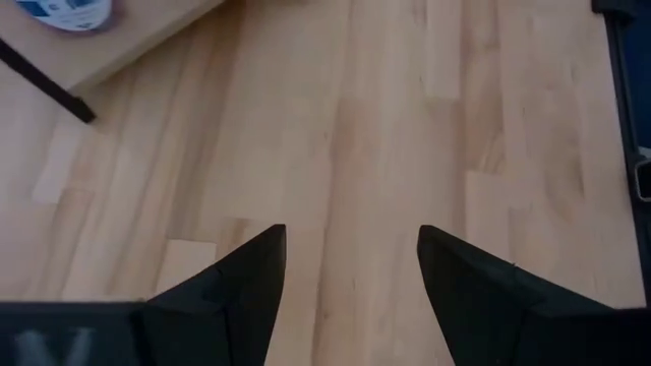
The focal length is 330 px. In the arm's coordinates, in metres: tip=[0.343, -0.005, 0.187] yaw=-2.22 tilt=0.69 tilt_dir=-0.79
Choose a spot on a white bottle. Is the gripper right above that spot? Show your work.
White bottle: pixel (75, 20)
Where the gripper would land: (313, 279)
Error right in the picture ≈ -0.194 m
Error up in the picture ≈ 0.185 m
Picture right, in the arm's axes = (cos(yaw), sin(yaw)) = (cos(-2.22), sin(-2.22)) = (-0.605, -0.797)
Picture up, in the arm's axes = (-sin(yaw), cos(yaw)) = (0.797, -0.605)
Move = error right × picture right + error up × picture up = -0.194 × (-0.605, -0.797) + 0.185 × (0.797, -0.605) = (0.265, 0.043) m
Goal = tip + move = (0.343, -0.005) + (0.265, 0.043) = (0.608, 0.038) m
Distance to move = √(0.265² + 0.043²) = 0.268 m
Lined up (within 0.02 m)? 0.268 ≥ 0.02, so no
